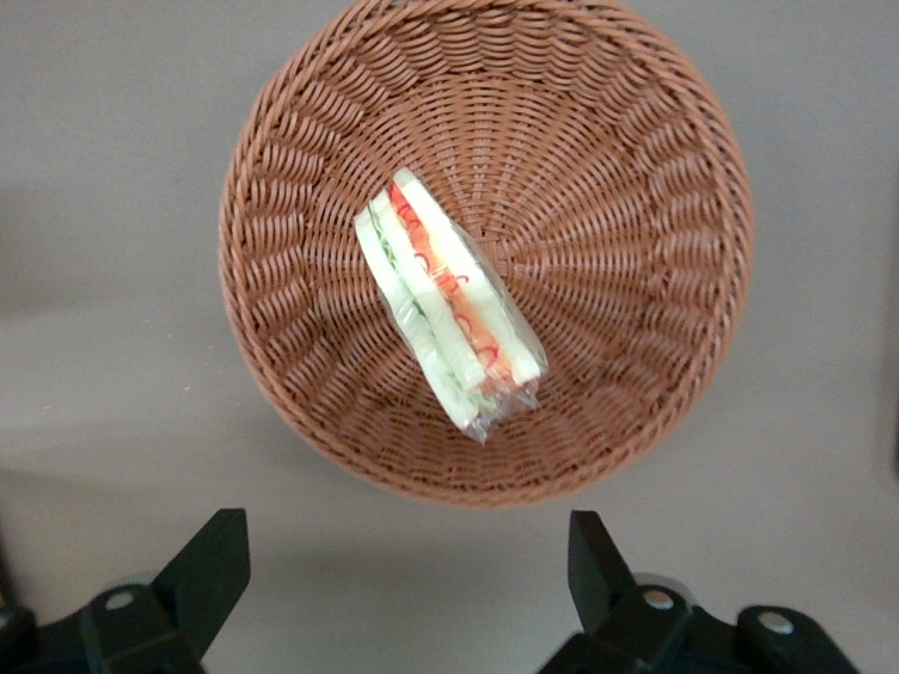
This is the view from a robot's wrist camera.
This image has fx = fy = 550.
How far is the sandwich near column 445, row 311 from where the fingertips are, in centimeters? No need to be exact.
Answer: 12 centimeters
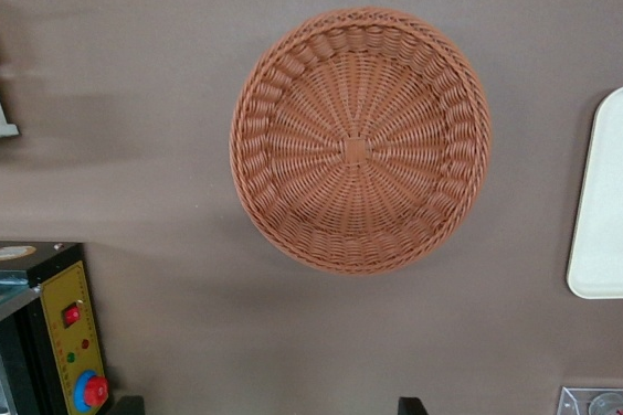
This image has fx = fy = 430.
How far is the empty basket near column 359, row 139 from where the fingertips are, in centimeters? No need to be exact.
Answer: 42 centimeters
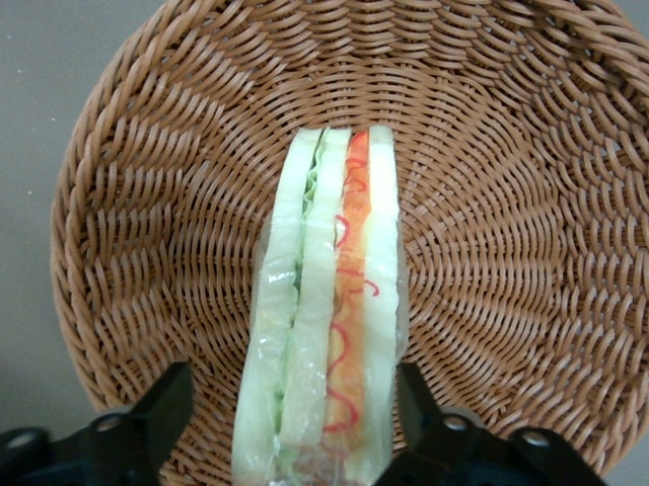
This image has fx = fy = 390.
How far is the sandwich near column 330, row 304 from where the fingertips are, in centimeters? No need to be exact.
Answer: 5 centimeters
